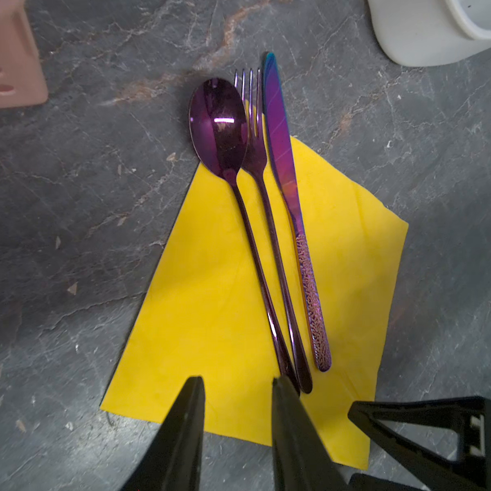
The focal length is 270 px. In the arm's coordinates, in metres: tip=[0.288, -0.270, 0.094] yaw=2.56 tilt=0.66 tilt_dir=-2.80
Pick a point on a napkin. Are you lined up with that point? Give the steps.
Napkin: at (202, 328)
Going straight down, the gripper lands at: (177, 331)
Error right in the image ≈ 0.016 m
Error up in the image ≈ 0.001 m
Image right, in the arm's axes = (cos(yaw), sin(yaw)) = (cos(2.56), sin(2.56)) = (-0.836, 0.549)
Image up, in the arm's axes = (-sin(yaw), cos(yaw)) = (-0.549, -0.836)
Move = error right * image right + error up * image up = 0.016 * (-0.836, 0.549) + 0.001 * (-0.549, -0.836) = (-0.014, 0.008) m
New position = tip + move = (0.288, -0.270) + (-0.014, 0.008) = (0.274, -0.262) m
Distance to move = sqrt((-0.014)^2 + 0.008^2) = 0.016 m
Lined up (within 0.02 m)? 0.016 < 0.02, so yes
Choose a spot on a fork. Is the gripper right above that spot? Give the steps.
Fork: at (254, 164)
Going straight down, the gripper lands at: (177, 331)
Error right in the image ≈ 0.052 m
Error up in the image ≈ 0.103 m
Image right, in the arm's axes = (cos(yaw), sin(yaw)) = (cos(2.56), sin(2.56)) = (-0.836, 0.549)
Image up, in the arm's axes = (-sin(yaw), cos(yaw)) = (-0.549, -0.836)
Move = error right * image right + error up * image up = 0.052 * (-0.836, 0.549) + 0.103 * (-0.549, -0.836) = (-0.100, -0.058) m
New position = tip + move = (0.288, -0.270) + (-0.100, -0.058) = (0.188, -0.328) m
Distance to move = sqrt((-0.100)^2 + (-0.058)^2) = 0.116 m
Lined up (within 0.02 m)? 0.116 >= 0.02, so no
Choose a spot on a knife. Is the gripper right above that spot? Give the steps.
Knife: at (278, 135)
Going straight down, the gripper lands at: (177, 331)
Error right in the image ≈ 0.071 m
Error up in the image ≈ 0.125 m
Image right, in the arm's axes = (cos(yaw), sin(yaw)) = (cos(2.56), sin(2.56)) = (-0.836, 0.549)
Image up, in the arm's axes = (-sin(yaw), cos(yaw)) = (-0.549, -0.836)
Move = error right * image right + error up * image up = 0.071 * (-0.836, 0.549) + 0.125 * (-0.549, -0.836) = (-0.128, -0.066) m
New position = tip + move = (0.288, -0.270) + (-0.128, -0.066) = (0.160, -0.336) m
Distance to move = sqrt((-0.128)^2 + (-0.066)^2) = 0.144 m
Lined up (within 0.02 m)? 0.144 >= 0.02, so no
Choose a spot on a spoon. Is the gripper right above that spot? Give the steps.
Spoon: at (219, 121)
Going straight down, the gripper lands at: (177, 331)
Error right in the image ≈ 0.019 m
Error up in the image ≈ 0.117 m
Image right, in the arm's axes = (cos(yaw), sin(yaw)) = (cos(2.56), sin(2.56)) = (-0.836, 0.549)
Image up, in the arm's axes = (-sin(yaw), cos(yaw)) = (-0.549, -0.836)
Move = error right * image right + error up * image up = 0.019 * (-0.836, 0.549) + 0.117 * (-0.549, -0.836) = (-0.080, -0.087) m
New position = tip + move = (0.288, -0.270) + (-0.080, -0.087) = (0.208, -0.357) m
Distance to move = sqrt((-0.080)^2 + (-0.087)^2) = 0.118 m
Lined up (within 0.02 m)? 0.118 >= 0.02, so no
